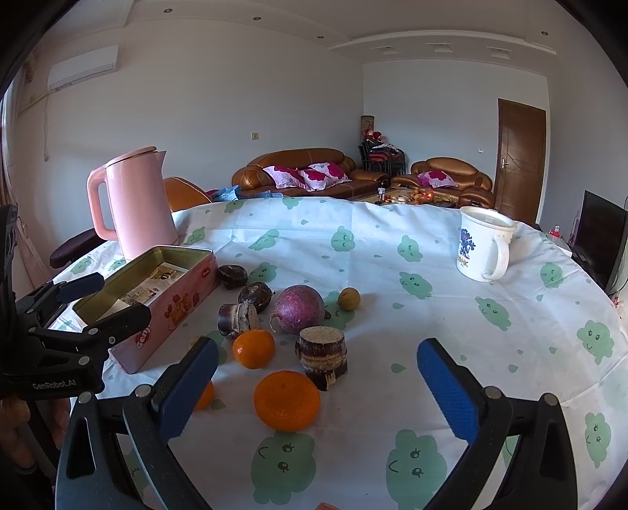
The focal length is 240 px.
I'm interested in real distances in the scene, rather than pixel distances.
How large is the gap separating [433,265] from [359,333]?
20.0cm

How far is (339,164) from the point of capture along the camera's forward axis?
3.440 meters

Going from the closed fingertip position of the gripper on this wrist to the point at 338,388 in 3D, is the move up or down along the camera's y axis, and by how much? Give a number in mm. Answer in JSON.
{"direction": "down", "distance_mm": 62}

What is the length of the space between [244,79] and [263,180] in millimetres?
1466

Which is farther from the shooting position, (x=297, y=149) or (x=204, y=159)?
(x=297, y=149)

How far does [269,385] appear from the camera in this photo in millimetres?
153

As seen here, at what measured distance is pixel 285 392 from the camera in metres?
0.148

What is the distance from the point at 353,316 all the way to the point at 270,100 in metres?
3.347

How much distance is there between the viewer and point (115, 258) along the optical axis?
0.426 meters

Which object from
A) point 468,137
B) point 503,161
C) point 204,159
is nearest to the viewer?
point 204,159

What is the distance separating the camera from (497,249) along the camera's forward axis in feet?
0.886

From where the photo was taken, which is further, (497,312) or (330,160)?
(330,160)

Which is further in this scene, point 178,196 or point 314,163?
point 314,163

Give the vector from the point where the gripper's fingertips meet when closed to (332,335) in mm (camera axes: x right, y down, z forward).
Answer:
(12, 16, 61)

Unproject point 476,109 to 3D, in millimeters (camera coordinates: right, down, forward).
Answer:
(2613, -2634, 2630)

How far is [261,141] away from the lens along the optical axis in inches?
107.84

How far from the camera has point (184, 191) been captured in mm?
1264

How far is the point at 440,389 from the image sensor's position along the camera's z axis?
0.261 ft

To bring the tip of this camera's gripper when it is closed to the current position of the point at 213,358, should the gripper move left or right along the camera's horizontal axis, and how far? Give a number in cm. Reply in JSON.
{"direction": "left", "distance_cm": 5.0}

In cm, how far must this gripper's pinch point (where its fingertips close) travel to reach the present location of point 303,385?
5.1

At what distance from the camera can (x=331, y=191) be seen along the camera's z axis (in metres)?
2.629

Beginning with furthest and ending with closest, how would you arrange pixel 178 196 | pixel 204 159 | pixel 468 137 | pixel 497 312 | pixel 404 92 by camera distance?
1. pixel 404 92
2. pixel 468 137
3. pixel 204 159
4. pixel 178 196
5. pixel 497 312

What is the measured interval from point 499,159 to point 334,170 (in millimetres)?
2780

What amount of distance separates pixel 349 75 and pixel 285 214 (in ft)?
15.123

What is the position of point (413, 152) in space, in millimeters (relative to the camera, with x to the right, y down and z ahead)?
(1723, -2105, 3708)

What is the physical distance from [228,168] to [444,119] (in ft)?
11.569

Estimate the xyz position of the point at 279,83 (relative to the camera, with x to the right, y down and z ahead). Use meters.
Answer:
(-0.521, -2.584, 2.564)
